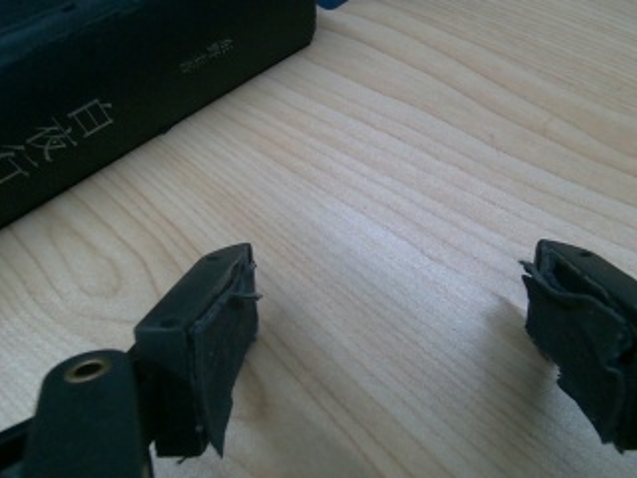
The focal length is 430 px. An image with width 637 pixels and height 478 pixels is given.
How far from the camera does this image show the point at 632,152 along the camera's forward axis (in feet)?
0.409

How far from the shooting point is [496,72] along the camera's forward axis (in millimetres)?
146

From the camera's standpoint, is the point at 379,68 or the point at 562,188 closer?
the point at 562,188

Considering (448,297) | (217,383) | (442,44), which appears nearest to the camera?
(217,383)

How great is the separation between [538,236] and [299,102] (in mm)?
86

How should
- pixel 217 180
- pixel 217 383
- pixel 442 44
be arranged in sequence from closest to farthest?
pixel 217 383 < pixel 217 180 < pixel 442 44

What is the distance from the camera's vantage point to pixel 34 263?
0.121 metres

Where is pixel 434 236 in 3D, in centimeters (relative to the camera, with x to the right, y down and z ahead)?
(3.2, -0.1, 11.6)

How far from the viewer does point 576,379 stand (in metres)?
0.071

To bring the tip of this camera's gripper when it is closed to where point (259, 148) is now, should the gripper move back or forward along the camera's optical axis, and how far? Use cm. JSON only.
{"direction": "forward", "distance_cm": 2.5}

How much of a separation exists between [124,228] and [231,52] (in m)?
0.062

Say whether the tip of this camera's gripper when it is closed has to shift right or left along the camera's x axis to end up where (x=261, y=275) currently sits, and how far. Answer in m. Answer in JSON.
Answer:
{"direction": "left", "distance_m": 0.034}

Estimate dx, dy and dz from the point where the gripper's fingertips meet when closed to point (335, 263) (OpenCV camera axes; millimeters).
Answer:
(-14, 0, 3)

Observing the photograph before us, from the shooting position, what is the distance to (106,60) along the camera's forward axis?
0.115 metres

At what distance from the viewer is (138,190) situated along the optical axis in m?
0.131

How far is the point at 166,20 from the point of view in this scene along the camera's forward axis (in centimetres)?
12.0

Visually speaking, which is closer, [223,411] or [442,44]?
[223,411]

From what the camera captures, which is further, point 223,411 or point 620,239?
point 620,239

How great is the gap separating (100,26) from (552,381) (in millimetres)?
139

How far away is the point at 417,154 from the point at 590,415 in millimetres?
85

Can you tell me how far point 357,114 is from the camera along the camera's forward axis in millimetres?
140

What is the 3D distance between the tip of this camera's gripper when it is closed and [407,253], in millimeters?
6

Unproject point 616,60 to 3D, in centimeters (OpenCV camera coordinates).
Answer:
(10.7, -6.4, 14.5)

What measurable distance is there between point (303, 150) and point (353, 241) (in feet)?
0.118

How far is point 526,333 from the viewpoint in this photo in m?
0.101

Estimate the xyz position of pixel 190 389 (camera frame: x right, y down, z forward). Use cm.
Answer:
(-1.8, 2.1, 6.3)

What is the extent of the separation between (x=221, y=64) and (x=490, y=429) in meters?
0.126
